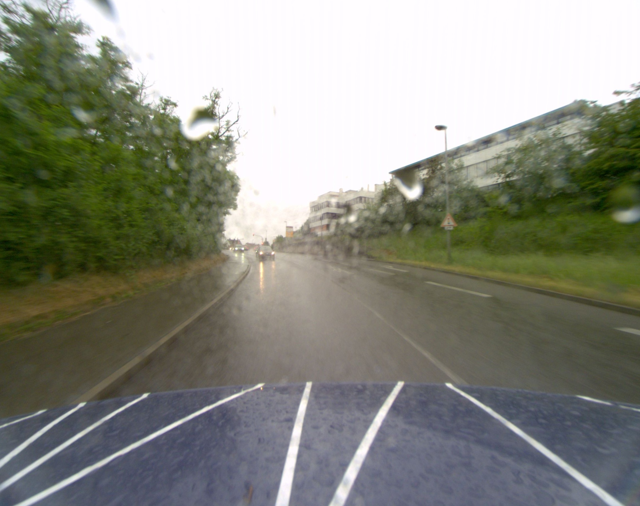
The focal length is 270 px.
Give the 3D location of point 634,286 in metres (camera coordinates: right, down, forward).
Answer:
(7.47, 0.79, 6.79)

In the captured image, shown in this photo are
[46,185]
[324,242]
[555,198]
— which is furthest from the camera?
[324,242]

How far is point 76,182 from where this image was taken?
6923 mm

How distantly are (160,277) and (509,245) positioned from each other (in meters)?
15.9

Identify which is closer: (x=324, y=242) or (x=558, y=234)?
(x=558, y=234)

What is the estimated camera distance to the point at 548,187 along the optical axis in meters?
18.2

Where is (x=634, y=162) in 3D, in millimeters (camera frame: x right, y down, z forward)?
(16181, -4672, 14528)

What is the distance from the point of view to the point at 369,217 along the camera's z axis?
33.0m

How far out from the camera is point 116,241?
7.97 m

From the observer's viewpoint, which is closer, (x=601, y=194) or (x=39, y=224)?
(x=39, y=224)

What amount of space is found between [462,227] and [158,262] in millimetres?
18475

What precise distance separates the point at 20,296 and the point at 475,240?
2089cm

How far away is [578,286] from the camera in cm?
789

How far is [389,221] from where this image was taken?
31511 millimetres

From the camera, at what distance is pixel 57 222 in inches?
221

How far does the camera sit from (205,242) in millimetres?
16353

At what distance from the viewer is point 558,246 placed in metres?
13.6

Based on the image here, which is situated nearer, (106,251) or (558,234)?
(106,251)

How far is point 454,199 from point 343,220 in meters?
18.1

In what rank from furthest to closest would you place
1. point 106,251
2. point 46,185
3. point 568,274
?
1. point 568,274
2. point 106,251
3. point 46,185

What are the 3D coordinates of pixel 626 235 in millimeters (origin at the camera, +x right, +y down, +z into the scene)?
(12502, -729, 11580)

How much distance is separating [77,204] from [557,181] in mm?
22781

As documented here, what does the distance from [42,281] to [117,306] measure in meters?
1.57
